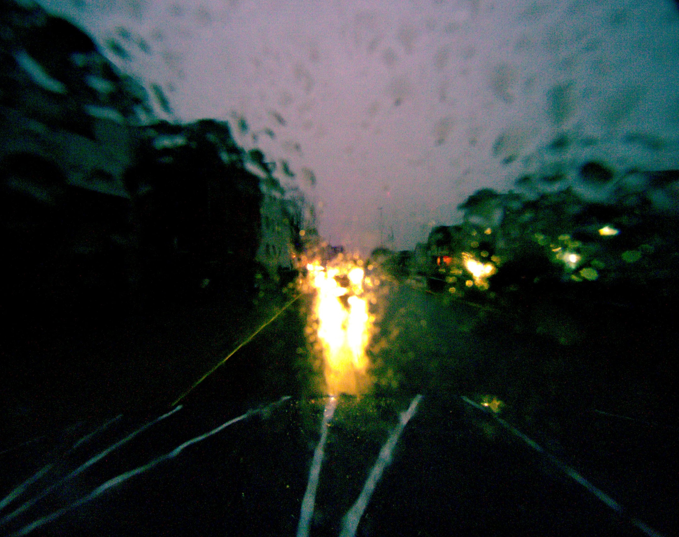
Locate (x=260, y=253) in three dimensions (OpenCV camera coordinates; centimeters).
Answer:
(-707, -132, 2231)

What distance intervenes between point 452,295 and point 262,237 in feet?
54.8

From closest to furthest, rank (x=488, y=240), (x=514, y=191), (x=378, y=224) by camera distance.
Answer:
(x=378, y=224) → (x=488, y=240) → (x=514, y=191)

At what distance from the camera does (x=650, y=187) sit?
18.4 m

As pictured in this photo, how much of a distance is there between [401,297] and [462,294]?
2651mm

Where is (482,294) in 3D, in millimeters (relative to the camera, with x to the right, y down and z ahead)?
(5046, 929, 9233)

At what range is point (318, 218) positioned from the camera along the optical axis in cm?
2194

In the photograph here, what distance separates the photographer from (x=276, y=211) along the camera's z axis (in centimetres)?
2716

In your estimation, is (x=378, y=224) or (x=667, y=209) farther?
(x=378, y=224)

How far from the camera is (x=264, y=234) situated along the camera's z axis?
76.1 ft

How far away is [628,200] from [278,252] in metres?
28.9

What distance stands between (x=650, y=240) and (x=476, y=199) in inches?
1051

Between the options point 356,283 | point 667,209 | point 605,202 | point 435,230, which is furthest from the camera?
point 435,230

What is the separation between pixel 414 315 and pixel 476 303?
2894mm

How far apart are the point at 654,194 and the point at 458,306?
2034 cm

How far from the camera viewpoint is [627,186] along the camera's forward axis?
20061 mm

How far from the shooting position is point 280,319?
8156 millimetres

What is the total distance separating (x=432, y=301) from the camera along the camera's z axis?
10776 millimetres

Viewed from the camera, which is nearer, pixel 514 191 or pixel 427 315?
pixel 427 315

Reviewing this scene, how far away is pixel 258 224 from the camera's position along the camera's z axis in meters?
21.4

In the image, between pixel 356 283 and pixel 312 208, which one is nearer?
pixel 356 283

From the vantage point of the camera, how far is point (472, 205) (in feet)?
144

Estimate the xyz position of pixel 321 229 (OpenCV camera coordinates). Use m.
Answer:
(-1.68, -3.35, 22.01)
